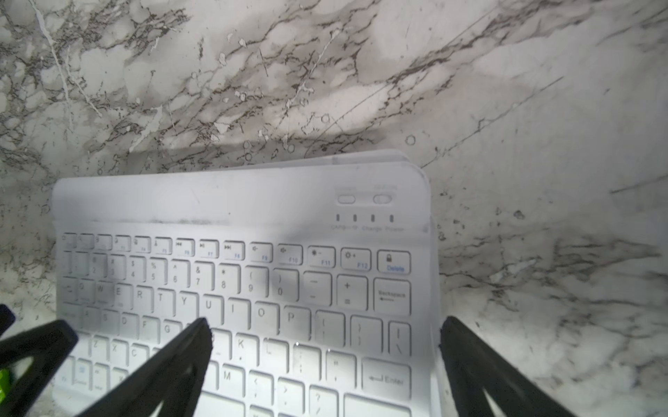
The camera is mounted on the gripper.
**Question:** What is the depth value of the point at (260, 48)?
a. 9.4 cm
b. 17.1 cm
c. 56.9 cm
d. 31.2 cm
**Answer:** b

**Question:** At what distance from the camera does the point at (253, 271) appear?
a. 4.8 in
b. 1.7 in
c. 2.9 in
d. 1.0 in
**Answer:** a

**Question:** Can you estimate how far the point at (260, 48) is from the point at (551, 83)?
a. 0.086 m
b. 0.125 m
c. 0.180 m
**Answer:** c

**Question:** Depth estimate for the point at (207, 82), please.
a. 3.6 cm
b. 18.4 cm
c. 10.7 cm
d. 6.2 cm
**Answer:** b

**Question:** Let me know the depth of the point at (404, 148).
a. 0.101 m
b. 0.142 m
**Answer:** b

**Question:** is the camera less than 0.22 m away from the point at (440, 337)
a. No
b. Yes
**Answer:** b

